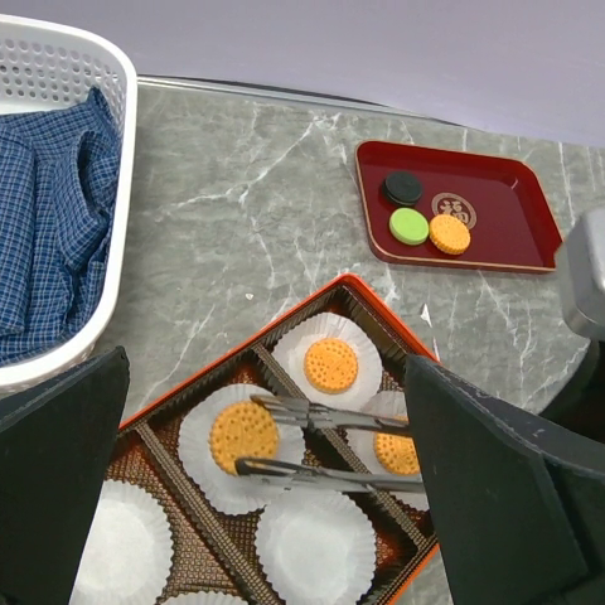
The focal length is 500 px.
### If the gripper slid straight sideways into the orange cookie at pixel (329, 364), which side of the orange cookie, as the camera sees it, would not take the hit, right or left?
Right

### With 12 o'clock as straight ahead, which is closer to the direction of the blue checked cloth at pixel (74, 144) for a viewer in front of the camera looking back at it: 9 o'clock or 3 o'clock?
3 o'clock

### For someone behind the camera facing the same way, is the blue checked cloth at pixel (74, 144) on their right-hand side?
No

